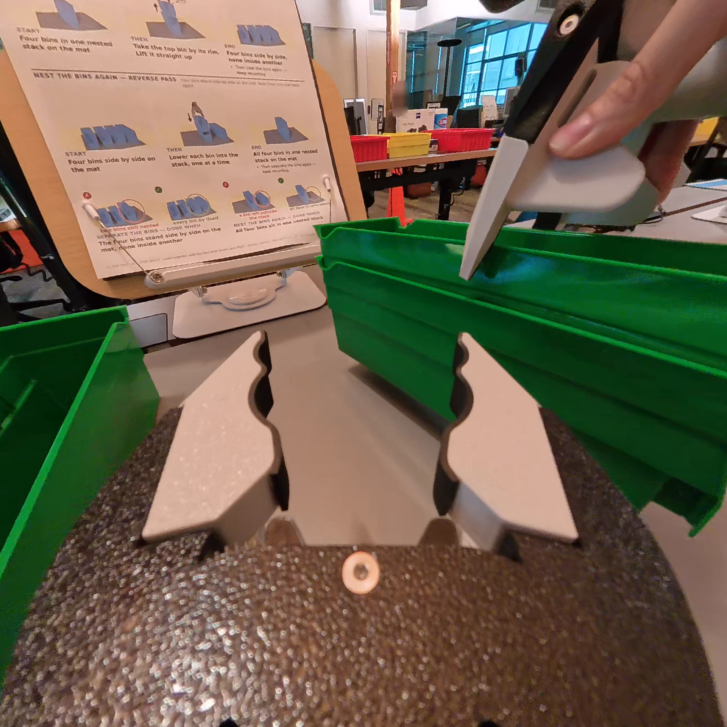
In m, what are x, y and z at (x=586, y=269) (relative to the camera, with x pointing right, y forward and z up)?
(0.095, 0.130, 0.040)

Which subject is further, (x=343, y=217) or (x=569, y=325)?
(x=343, y=217)

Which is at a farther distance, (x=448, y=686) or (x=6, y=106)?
(x=6, y=106)

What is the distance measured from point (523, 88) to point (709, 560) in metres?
0.290

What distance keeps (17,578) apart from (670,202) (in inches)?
57.34

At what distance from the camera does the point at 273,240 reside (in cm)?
36.6

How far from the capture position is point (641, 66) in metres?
0.106

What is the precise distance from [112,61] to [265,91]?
14.5cm

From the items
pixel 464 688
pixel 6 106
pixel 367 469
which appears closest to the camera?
pixel 464 688

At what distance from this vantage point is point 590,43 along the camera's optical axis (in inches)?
4.72

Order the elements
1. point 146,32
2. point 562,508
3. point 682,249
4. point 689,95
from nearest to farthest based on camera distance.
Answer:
1. point 562,508
2. point 689,95
3. point 682,249
4. point 146,32

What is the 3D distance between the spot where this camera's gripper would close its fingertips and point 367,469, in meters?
0.143

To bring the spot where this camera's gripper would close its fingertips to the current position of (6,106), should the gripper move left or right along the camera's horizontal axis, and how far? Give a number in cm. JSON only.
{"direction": "left", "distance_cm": 32.5}

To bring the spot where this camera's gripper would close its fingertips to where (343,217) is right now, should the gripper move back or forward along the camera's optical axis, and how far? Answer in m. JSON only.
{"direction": "forward", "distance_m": 0.246}

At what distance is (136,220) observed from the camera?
322 millimetres

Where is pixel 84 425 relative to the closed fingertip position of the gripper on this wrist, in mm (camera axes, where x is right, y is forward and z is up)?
(-167, 29, -51)

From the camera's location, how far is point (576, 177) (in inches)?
5.25

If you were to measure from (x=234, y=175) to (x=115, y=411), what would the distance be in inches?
11.26

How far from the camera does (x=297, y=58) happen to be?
365mm

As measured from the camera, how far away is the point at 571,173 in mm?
134

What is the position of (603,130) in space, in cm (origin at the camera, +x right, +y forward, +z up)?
(9.3, 11.8, 9.0)

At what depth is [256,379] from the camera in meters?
0.100

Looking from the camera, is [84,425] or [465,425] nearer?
[465,425]

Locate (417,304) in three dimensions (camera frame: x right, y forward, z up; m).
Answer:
(0.038, 0.213, 0.041)

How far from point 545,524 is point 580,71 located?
172 mm

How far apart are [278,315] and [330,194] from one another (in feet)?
0.593

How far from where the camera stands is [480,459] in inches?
2.92
